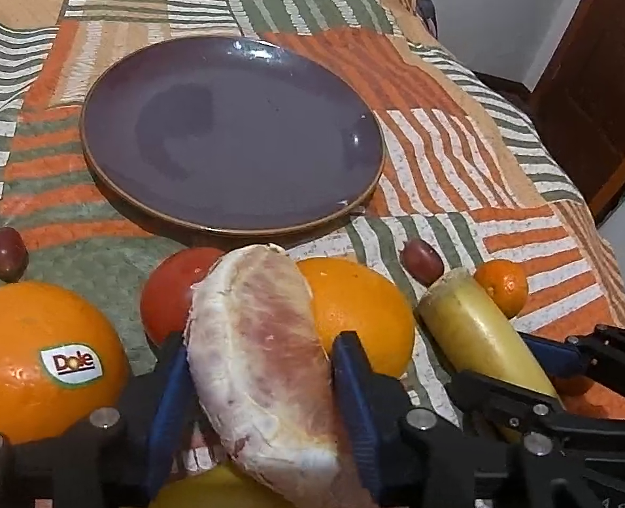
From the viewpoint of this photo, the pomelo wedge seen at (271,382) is 10.1 centimetres away.
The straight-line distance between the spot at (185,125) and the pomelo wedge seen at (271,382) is 19.3 centimetres.
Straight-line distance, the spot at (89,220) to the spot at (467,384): 20.2 centimetres.
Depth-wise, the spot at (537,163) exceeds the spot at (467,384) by 19.1 centimetres.
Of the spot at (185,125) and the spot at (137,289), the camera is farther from the spot at (185,125).
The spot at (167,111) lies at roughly 24.1 centimetres from the camera.
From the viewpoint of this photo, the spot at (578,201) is 36.1 centimetres away.
